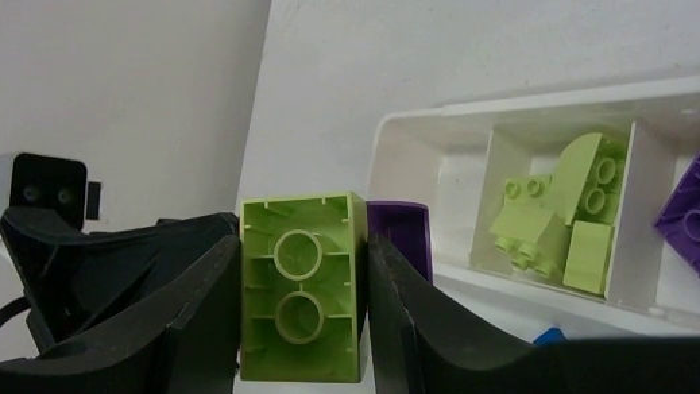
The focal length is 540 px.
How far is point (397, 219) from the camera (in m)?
0.176
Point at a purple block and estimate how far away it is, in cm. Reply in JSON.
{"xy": [401, 220], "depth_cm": 17.6}
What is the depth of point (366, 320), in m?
0.136
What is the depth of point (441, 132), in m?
0.372
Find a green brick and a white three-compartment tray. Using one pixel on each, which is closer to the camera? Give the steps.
Green brick: at (302, 243), depth ≈ 13.7 cm
White three-compartment tray: at (447, 158), depth ≈ 39.9 cm
Comparison: 13.7 < 39.9
Closer: green brick
